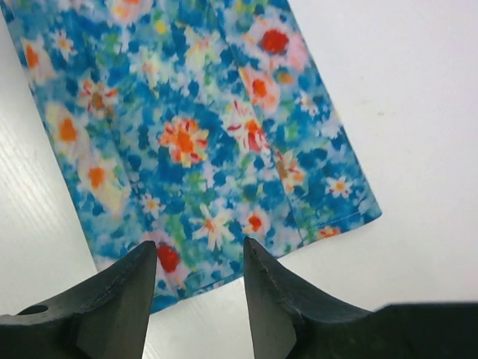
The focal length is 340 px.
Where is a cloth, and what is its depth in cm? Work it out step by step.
Position in the image: (191, 121)
Edges: (59, 163), (313, 62)
Apparent size = √((313 - 59)² + (163 - 62)²) = 273 px
Real size ≈ 20.7 cm
Distance = focal length × real size / apparent size = 340 × 20.7 / 273 = 25.8 cm
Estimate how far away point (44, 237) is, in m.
0.265
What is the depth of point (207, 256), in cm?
27.6
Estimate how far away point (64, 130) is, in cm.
24.7
